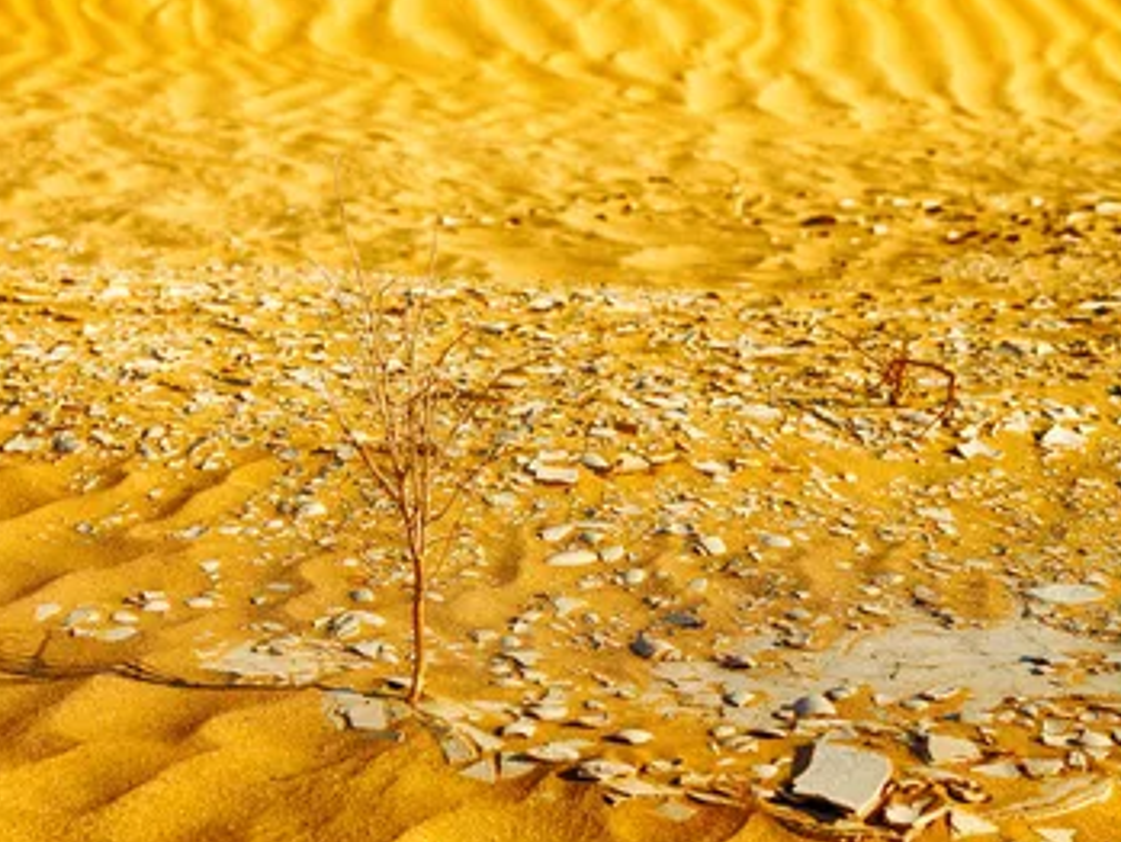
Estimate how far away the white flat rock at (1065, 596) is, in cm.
246.3
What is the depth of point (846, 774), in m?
1.803
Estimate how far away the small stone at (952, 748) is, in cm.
189.4
